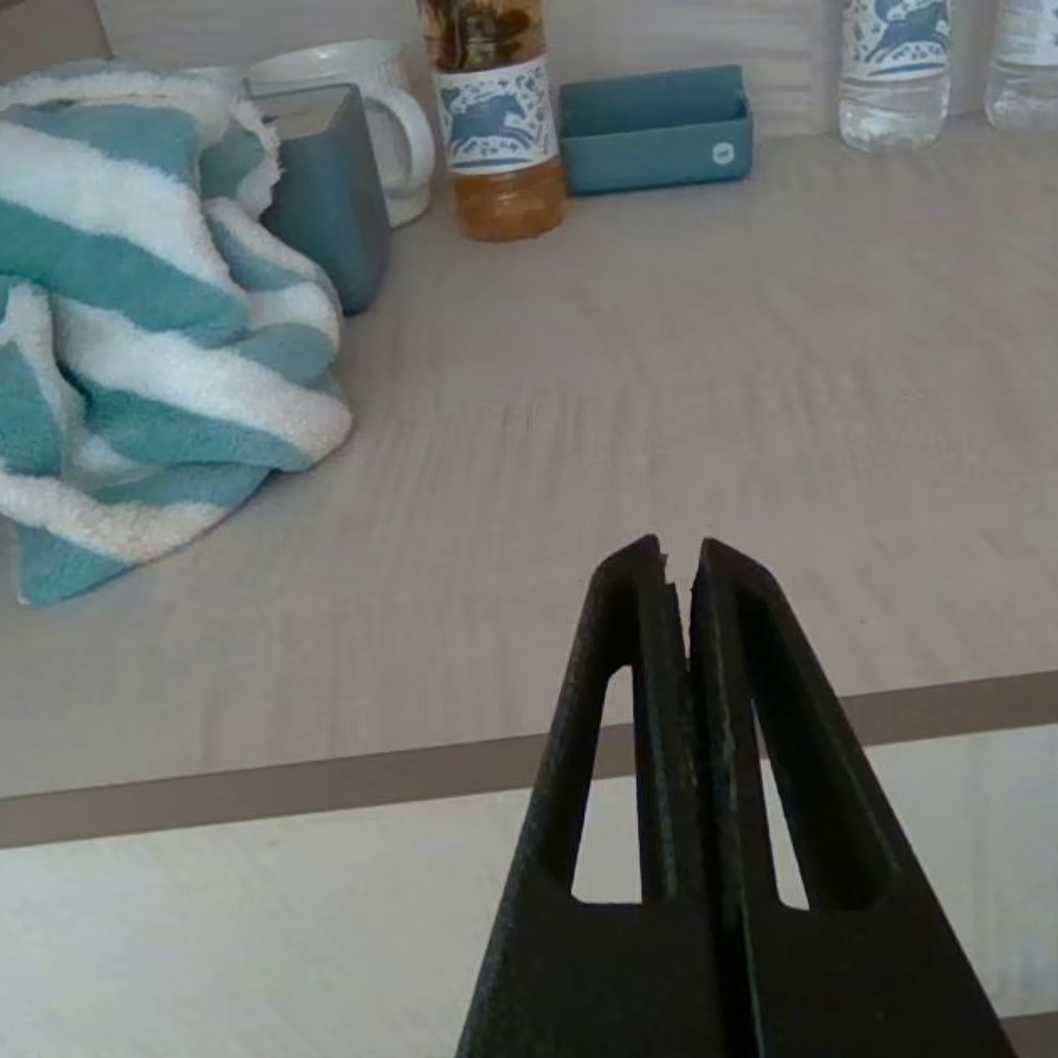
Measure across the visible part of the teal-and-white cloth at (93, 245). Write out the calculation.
True span ≈ 18.5 cm
Opposite edges: (22, 80), (214, 524)
Apparent span = √((214 − 22)² + (524 − 80)²) = 484 px
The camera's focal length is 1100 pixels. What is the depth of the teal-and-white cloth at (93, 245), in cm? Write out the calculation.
Distance from the camera = focal length × true span / apparent span = 1100 × 18.5 / 484 = 42.0 cm
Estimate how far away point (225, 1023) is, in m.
0.362
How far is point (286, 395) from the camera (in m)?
0.405
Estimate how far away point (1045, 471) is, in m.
0.365
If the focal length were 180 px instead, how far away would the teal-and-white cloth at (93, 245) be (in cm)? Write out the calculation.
Distance from the camera = focal length × true span / apparent span = 180 × 18.5 / 484 = 6.9 cm
